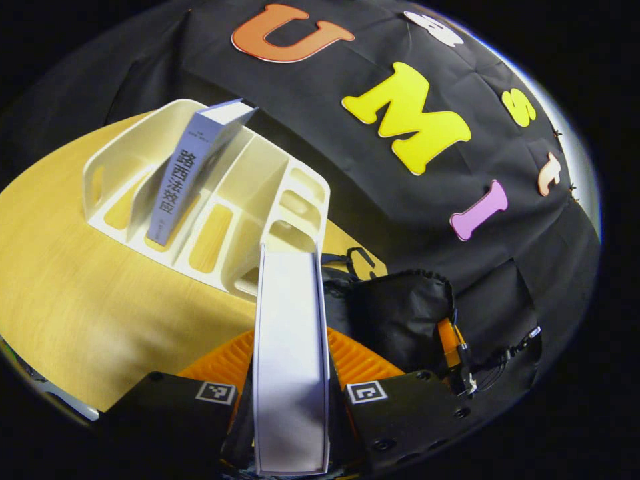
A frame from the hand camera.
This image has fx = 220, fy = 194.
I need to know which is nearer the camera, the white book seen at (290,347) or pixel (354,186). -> the white book seen at (290,347)
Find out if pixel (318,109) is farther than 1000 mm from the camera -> no
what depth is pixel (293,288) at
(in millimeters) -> 126 mm
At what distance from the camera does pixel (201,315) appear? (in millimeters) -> 280 mm
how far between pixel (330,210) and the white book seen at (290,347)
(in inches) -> 26.2 in
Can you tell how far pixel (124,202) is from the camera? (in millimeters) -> 251 mm
